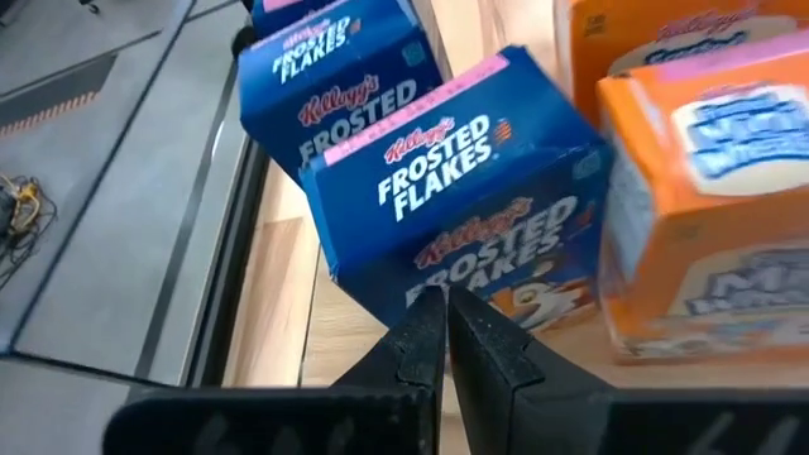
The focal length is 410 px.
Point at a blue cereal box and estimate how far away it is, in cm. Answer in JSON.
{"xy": [456, 195], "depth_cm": 9.3}
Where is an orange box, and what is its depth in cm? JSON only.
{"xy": [703, 269], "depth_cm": 9.5}
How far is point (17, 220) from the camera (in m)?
2.21
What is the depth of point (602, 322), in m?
0.18
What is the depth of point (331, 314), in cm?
23.2
